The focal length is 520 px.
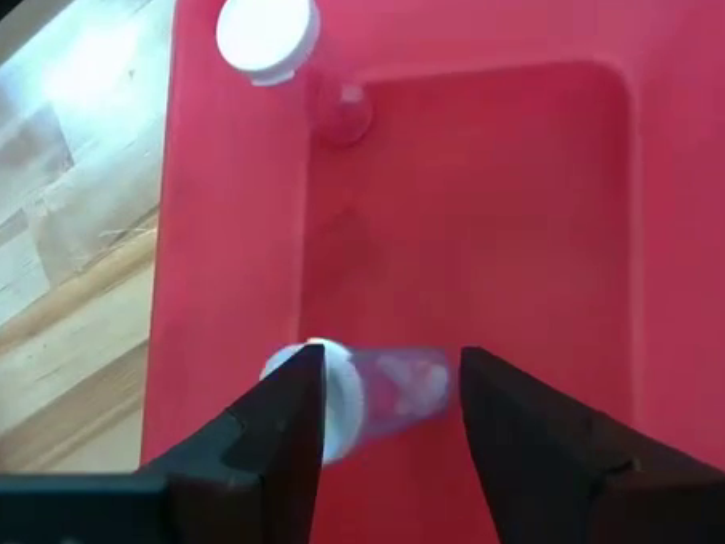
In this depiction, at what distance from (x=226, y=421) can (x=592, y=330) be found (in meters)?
0.12

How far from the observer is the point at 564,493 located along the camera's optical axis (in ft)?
0.21

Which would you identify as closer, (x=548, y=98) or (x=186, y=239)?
(x=186, y=239)

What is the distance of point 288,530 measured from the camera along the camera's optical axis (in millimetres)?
72

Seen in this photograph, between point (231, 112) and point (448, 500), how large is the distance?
13.5 cm

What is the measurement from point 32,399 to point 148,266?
82 millimetres

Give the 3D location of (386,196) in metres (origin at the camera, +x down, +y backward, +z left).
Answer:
(-0.026, -0.181, -0.008)

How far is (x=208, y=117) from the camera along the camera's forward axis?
0.453 feet

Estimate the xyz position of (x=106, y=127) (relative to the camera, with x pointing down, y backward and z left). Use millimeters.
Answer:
(-64, -224, 113)

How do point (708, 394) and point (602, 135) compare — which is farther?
point (602, 135)

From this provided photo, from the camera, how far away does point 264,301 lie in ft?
0.55

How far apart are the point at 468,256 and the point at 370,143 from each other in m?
0.05

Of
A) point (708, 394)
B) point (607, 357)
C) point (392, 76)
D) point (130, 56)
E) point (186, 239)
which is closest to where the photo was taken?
point (708, 394)

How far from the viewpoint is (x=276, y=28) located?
12.9 cm

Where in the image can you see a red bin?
[679, 224]

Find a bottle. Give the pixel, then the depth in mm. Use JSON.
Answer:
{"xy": [367, 399], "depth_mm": 106}

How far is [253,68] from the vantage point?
12.9 cm

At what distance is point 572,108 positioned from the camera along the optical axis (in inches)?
6.53

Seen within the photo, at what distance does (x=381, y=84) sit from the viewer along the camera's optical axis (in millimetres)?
184
